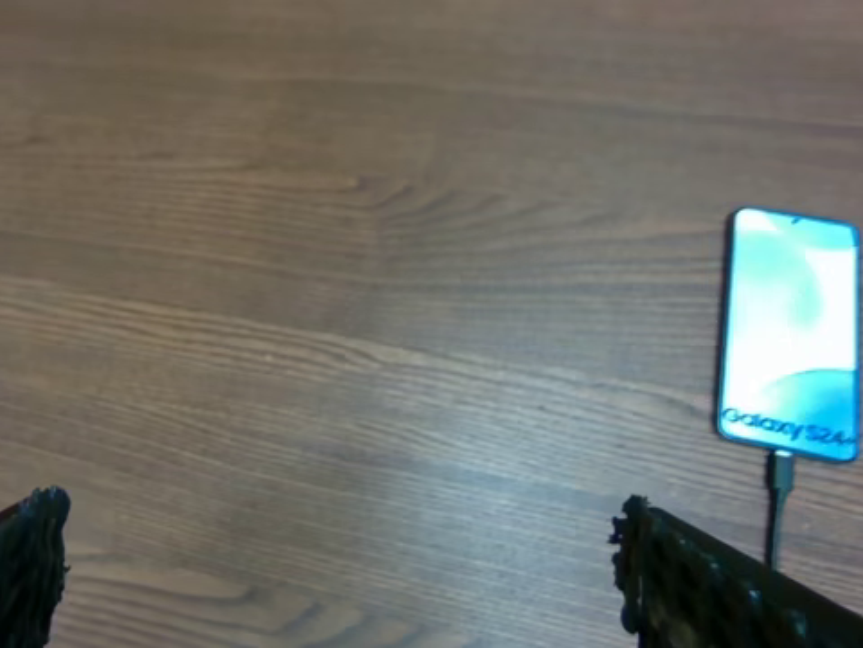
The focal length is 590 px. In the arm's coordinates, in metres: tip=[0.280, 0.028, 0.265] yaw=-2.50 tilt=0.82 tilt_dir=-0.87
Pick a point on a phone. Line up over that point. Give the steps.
Phone: pixel (790, 339)
Where the gripper would land: (372, 541)
Error right in the image ≈ 0.257 m
Error up in the image ≈ 0.117 m
Image right, in the arm's axes = (cos(yaw), sin(yaw)) = (cos(-2.50), sin(-2.50)) = (-0.801, -0.598)
Image up, in the arm's axes = (-sin(yaw), cos(yaw)) = (0.598, -0.801)
Move = error right · image right + error up · image up = 0.257 · (-0.801, -0.598) + 0.117 · (0.598, -0.801) = (-0.136, -0.247) m
Goal = tip + move = (0.280, 0.028) + (-0.136, -0.247) = (0.144, -0.219) m
Distance to move = √((-0.136)² + (-0.247)²) = 0.282 m
Lined up before moving (within 0.02 m)? 0.282 ≥ 0.02, so no
